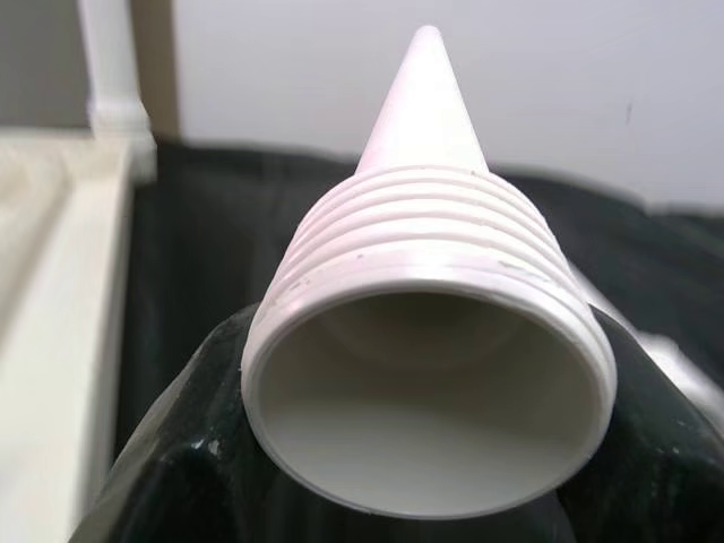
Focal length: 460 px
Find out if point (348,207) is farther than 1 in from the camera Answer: Yes.
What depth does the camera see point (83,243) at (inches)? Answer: 10.0
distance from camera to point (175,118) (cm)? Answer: 52.2
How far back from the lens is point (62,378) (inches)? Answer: 6.3
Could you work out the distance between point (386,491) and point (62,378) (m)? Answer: 0.143
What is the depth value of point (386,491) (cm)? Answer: 6.7
